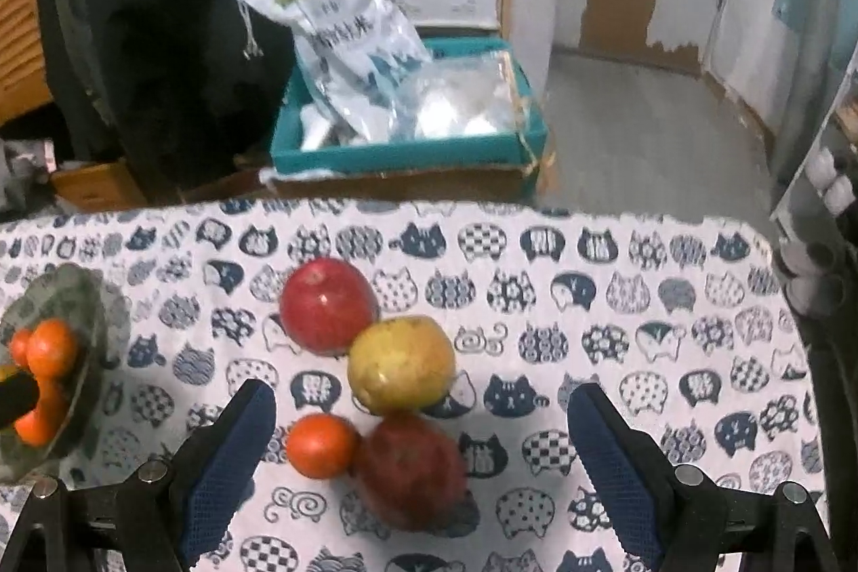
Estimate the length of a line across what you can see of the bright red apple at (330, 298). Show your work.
Physical size ≈ 6.9 cm
Opposite edges: (292, 339), (358, 270)
Size in the image = √((358 - 292)² + (339 - 270)²) = 95 px
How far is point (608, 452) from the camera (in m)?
0.09
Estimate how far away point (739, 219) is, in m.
0.88
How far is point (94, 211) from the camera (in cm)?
84.7
